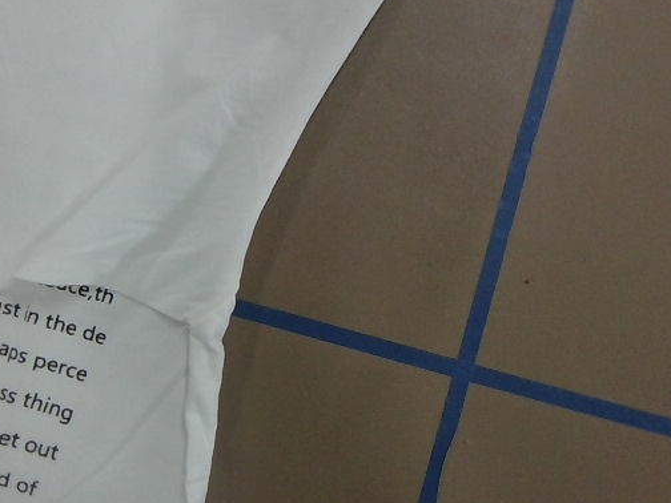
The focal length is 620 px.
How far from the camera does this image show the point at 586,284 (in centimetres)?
34.4

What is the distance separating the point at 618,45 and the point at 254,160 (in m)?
0.213

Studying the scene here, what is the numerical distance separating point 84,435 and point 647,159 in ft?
1.146

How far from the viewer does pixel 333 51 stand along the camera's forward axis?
1.137ft

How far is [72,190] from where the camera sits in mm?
345

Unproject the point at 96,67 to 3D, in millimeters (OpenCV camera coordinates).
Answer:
(-137, -106, 349)

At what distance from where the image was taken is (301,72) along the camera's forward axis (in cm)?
34.6

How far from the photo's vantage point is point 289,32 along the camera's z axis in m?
0.347

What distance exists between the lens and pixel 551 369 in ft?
1.123

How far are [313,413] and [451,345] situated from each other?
0.281ft

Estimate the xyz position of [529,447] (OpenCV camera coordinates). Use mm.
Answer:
(106, 108, 341)

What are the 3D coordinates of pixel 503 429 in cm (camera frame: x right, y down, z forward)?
(9.2, 9.8, 34.1)

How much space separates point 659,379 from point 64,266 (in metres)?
0.335

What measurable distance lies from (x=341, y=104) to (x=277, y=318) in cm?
12.6

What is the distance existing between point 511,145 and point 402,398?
0.154 meters

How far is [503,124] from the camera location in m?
0.347

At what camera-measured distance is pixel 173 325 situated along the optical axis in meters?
0.342

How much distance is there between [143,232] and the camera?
0.342 m
